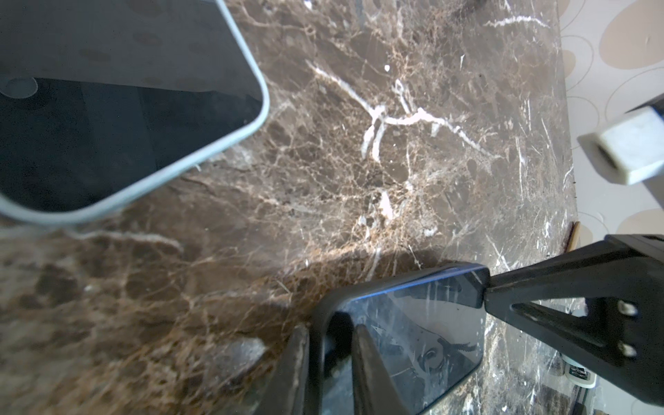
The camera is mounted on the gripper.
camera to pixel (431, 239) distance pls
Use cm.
~15.8 centimeters.

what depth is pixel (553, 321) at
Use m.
~0.151 meters.

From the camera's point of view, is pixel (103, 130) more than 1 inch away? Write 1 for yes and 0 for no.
1

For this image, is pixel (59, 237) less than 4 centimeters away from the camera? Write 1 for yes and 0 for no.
0

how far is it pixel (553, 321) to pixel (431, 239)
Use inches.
~3.6 inches.

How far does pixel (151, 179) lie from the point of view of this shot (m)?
~0.065 meters.

